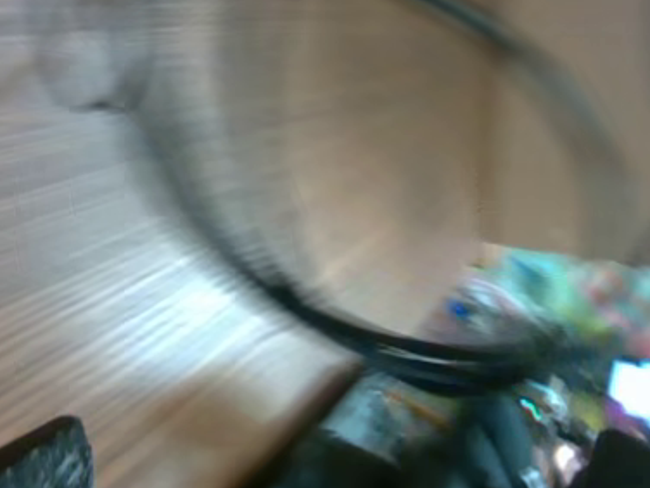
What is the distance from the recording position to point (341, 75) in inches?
17.59

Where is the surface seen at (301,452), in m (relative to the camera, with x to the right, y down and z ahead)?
(-0.019, 0.171, 0.457)

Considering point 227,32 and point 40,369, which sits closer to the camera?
point 40,369

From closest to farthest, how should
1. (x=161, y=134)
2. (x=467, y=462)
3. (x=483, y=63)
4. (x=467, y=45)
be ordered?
(x=161, y=134)
(x=467, y=462)
(x=467, y=45)
(x=483, y=63)

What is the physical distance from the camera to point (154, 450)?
0.347 meters

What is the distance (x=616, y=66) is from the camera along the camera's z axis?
0.687 meters

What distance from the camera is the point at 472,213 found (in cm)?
79.6

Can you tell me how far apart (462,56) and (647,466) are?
2.091 ft

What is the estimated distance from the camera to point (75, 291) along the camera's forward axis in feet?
0.920

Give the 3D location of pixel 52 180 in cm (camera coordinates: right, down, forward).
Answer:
(-12.4, -2.9, 26.1)

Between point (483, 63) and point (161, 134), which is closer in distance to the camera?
point (161, 134)

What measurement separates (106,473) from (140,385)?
52 millimetres

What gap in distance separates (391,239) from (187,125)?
0.305m

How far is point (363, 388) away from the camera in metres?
0.532

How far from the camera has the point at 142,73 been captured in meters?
0.291

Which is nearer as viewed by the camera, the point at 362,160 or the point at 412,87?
the point at 362,160

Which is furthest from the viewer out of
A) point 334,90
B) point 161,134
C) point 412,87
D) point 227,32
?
point 412,87

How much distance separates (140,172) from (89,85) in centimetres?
5.1

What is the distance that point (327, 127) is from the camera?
1.455 ft

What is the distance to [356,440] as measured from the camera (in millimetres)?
488

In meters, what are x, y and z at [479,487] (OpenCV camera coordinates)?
(0.112, 0.175, 0.395)

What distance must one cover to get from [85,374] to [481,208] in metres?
0.659

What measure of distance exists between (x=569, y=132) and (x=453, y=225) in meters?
0.206
